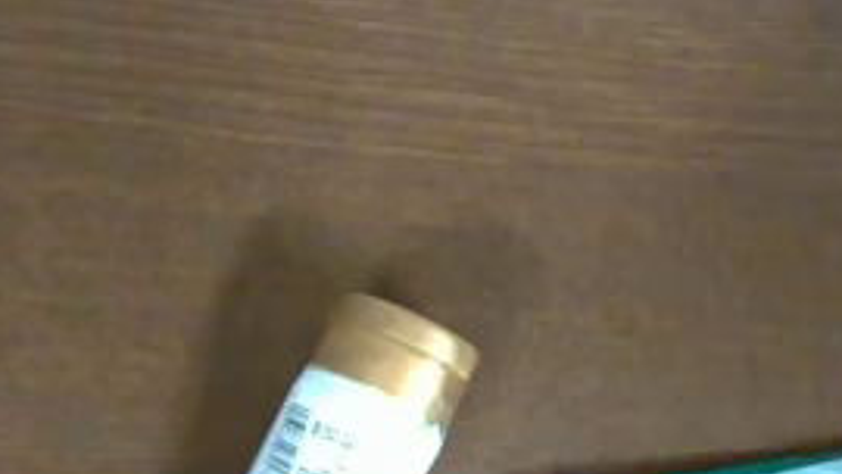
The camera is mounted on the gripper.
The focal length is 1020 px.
(1) Would a 6 cm slot accommodate the tan cap at pixel 388,347 widthwise?
1. No 2. Yes
Solution: 2.
(2) The tan cap at pixel 388,347 length?
1. 8 cm 2. 4 cm
Solution: 2.
(3) Camera-to-tan cap at pixel 388,347 range?
1. 17 cm 2. 51 cm 3. 89 cm 4. 30 cm
Solution: 4.
